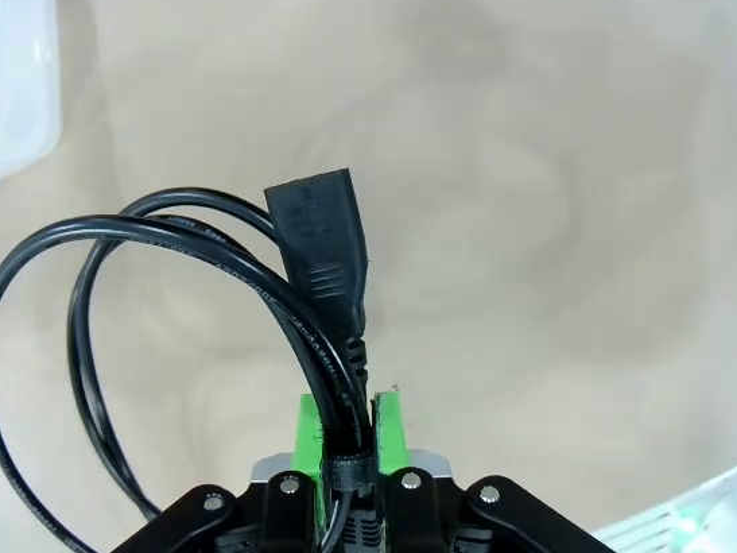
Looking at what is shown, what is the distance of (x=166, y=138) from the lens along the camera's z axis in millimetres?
275

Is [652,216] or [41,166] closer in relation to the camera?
[41,166]

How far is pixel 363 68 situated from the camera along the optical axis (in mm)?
276

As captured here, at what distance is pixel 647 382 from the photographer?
1.041 feet

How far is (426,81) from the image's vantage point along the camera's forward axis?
0.279 metres

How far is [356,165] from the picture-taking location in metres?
0.284

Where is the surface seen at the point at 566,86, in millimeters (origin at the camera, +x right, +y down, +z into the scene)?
(129, -124, 284)

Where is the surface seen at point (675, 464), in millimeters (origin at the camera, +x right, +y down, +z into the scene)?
(259, 155, 331)

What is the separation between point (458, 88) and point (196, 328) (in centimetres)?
22.1

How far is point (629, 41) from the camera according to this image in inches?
11.10

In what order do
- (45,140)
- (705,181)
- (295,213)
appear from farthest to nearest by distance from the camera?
1. (705,181)
2. (45,140)
3. (295,213)

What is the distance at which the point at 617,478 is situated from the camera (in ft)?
1.074

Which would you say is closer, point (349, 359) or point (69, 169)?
point (349, 359)

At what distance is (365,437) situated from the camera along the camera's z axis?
0.137 m

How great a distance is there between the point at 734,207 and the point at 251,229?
1.178 ft

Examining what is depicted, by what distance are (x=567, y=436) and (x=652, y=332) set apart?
9.8 centimetres

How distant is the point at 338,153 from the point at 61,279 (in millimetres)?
202

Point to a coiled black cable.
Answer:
(82, 304)
